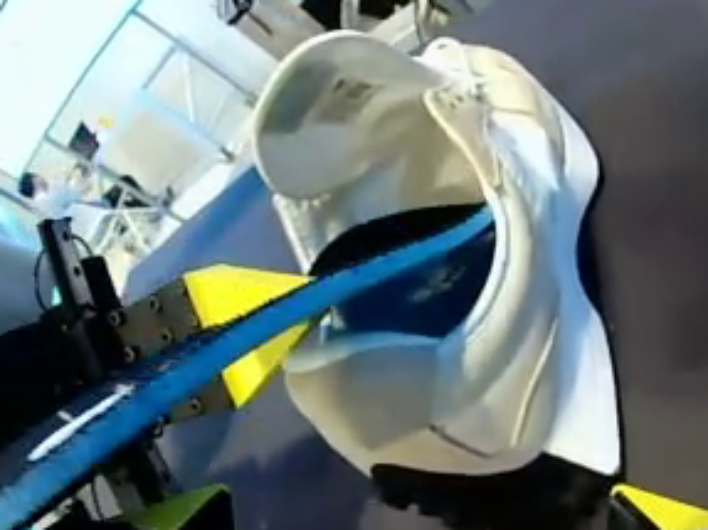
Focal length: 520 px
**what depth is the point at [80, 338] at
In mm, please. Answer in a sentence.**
From the lens, the point at [80, 338] is about 178 mm away.

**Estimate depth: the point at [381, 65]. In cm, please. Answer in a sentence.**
Looking through the camera, the point at [381, 65] is about 19.2 cm away.

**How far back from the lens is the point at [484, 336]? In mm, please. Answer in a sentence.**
From the lens, the point at [484, 336] is about 153 mm away.

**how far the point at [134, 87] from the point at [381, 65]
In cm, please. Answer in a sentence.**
The distance of the point at [134, 87] from the point at [381, 65] is about 347.4 cm.

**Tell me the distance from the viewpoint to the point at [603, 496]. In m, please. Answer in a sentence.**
The camera sees the point at [603, 496] at a depth of 0.169 m.

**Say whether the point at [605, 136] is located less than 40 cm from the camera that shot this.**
Yes.

